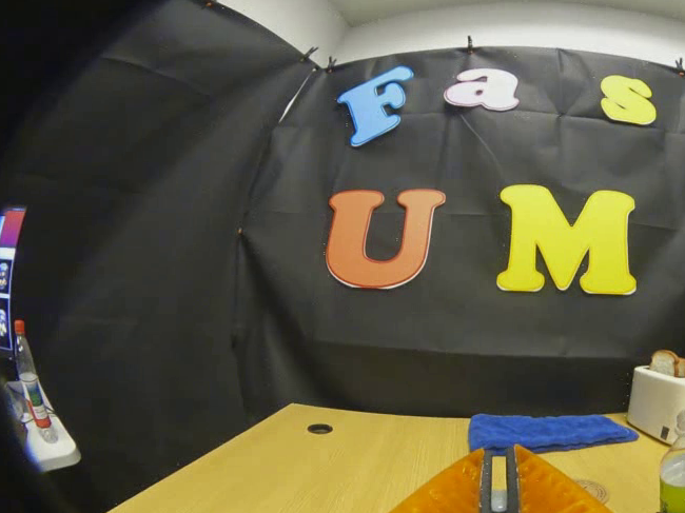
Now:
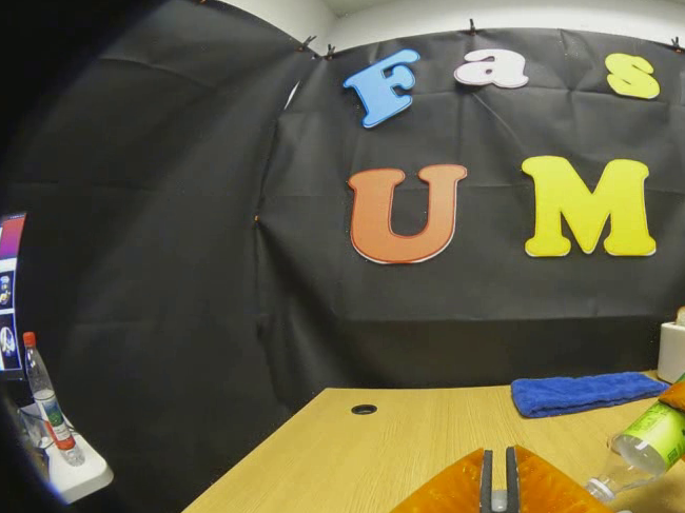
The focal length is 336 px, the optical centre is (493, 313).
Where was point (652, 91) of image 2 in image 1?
[648, 116]
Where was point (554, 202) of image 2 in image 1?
[531, 235]
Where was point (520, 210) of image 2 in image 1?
[494, 241]
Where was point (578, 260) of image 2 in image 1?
[550, 297]
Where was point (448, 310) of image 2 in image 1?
[412, 339]
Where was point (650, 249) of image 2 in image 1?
[630, 287]
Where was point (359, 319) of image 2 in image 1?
[327, 341]
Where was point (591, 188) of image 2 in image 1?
[571, 220]
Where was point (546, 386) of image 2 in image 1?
[503, 424]
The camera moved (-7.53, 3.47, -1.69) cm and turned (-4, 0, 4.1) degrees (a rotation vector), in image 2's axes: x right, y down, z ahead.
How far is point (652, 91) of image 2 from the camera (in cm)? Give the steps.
Same point in image 1: (648, 116)
Lens distortion: too large to triangulate
Depth ≈ 73.6 cm
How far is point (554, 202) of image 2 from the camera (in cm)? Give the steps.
Same point in image 1: (531, 235)
Lens distortion: too large to triangulate
Depth ≈ 75.4 cm
